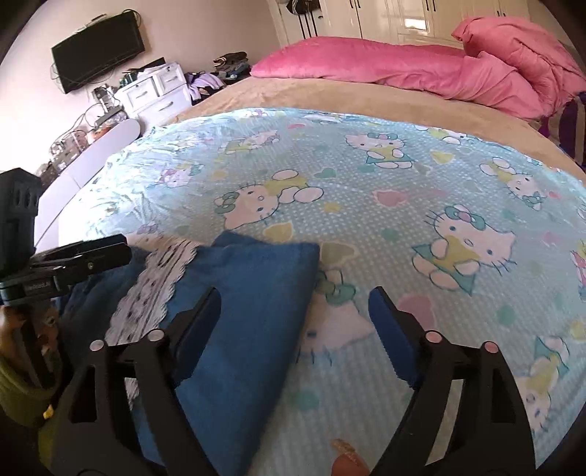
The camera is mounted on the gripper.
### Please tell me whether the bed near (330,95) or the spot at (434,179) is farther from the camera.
The bed near (330,95).

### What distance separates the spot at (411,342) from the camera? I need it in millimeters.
68 millimeters.

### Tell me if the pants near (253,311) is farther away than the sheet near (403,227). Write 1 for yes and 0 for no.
0

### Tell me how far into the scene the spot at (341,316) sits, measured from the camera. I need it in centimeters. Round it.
15 centimeters.

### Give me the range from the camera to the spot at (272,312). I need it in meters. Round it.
0.15 meters.

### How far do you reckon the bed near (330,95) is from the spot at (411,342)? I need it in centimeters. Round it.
65 centimeters.

